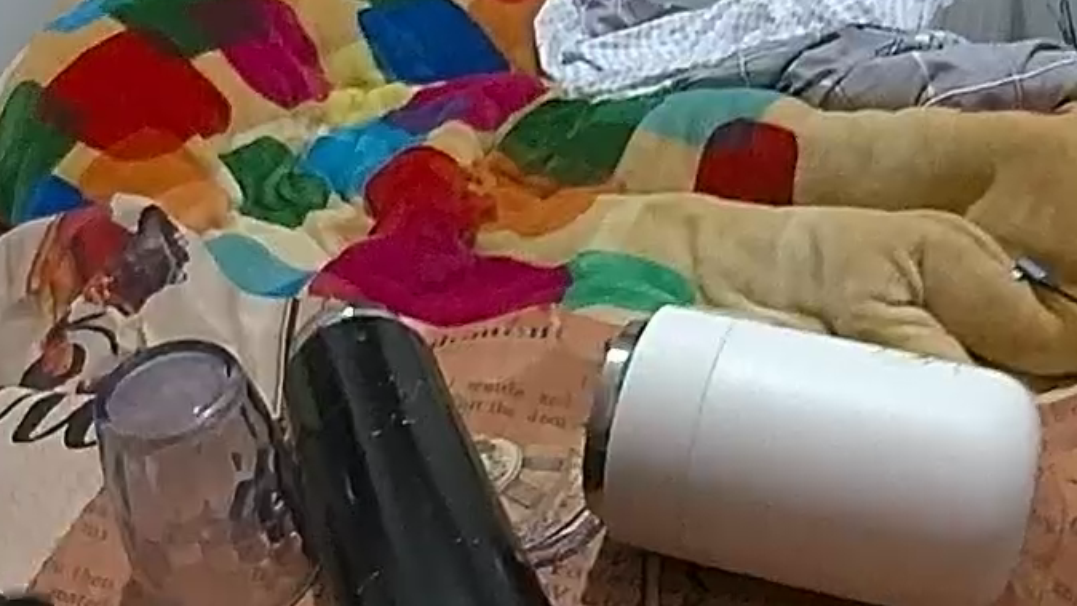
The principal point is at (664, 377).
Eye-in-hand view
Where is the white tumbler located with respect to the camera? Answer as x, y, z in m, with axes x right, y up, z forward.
(0.053, -0.036, 0.293)
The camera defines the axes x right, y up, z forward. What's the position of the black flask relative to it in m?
(-0.053, -0.058, 0.269)
